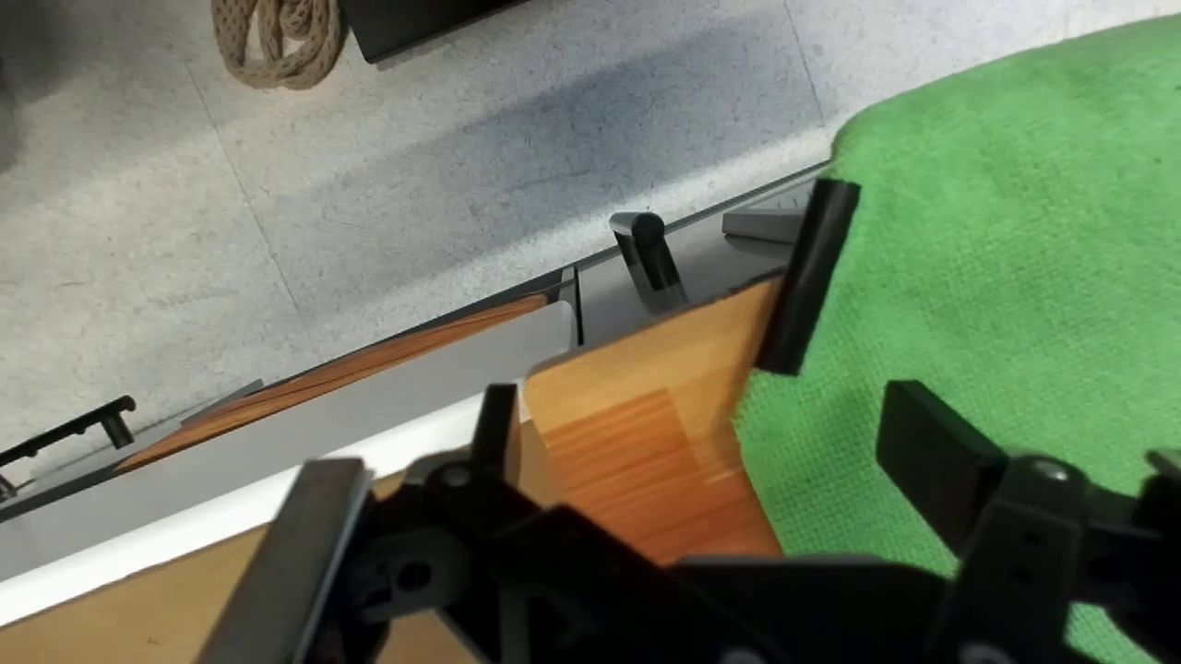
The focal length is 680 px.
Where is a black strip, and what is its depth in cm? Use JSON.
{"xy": [834, 195], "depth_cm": 15.6}
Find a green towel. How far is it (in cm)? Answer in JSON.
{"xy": [1002, 301], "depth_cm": 16.4}
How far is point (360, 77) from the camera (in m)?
0.724
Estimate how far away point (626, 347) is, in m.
0.181
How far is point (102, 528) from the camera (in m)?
0.228
